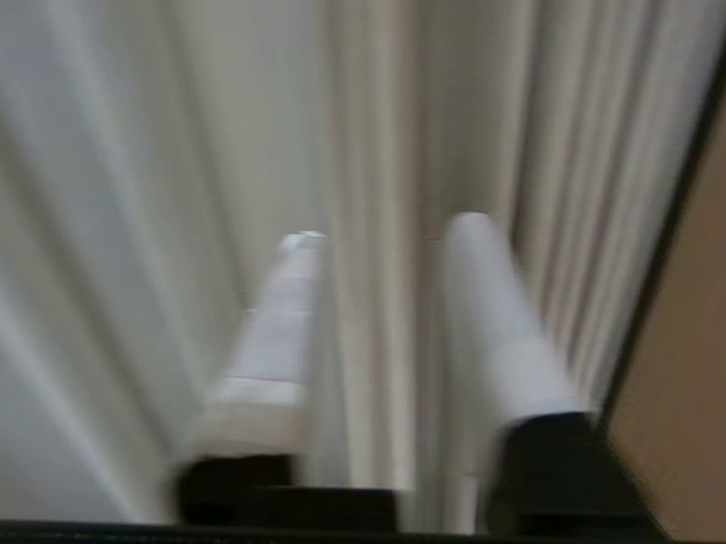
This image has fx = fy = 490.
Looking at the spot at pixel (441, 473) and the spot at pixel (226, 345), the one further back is the spot at pixel (441, 473).
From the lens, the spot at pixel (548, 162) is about 48.4 cm away.
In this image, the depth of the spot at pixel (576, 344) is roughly 66.0 cm.
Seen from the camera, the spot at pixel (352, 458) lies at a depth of 71.6 cm.
